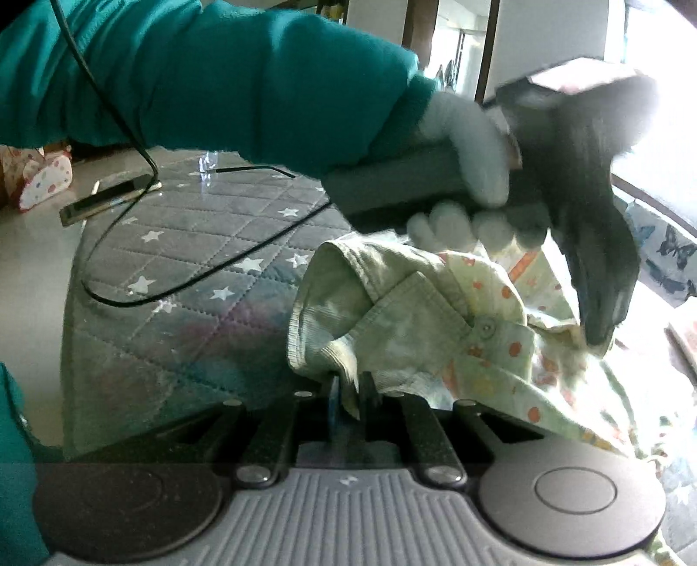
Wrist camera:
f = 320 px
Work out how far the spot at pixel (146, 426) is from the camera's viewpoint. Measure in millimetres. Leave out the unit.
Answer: 144
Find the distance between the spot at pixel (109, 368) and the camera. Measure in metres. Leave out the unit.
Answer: 0.166
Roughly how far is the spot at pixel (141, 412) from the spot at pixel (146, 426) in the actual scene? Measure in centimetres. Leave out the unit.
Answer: 1.0
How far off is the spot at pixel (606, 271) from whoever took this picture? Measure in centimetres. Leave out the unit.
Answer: 12.7
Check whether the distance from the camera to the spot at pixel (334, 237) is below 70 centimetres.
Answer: Yep
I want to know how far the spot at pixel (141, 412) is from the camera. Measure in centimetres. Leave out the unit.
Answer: 15.0
